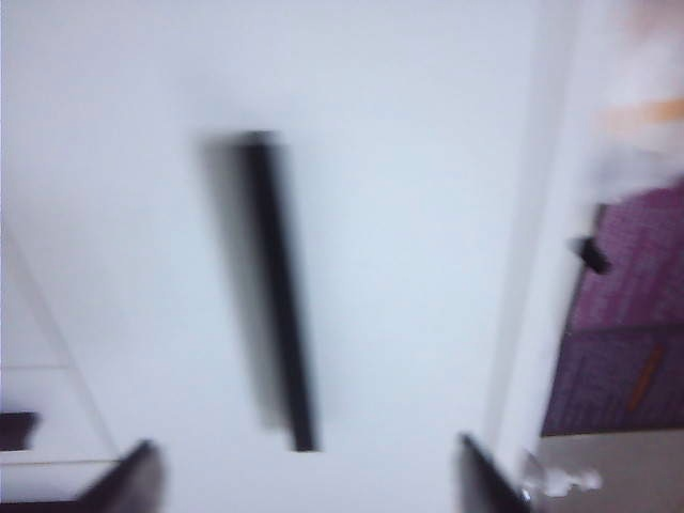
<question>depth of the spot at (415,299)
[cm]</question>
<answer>Roughly 20 centimeters</answer>
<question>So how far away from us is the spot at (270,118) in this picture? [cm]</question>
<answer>Roughly 16 centimeters</answer>
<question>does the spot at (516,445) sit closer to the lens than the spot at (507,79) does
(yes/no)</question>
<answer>No</answer>
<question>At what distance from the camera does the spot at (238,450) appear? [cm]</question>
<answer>Roughly 25 centimeters</answer>
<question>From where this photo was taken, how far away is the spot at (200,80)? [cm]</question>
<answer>Roughly 15 centimeters</answer>
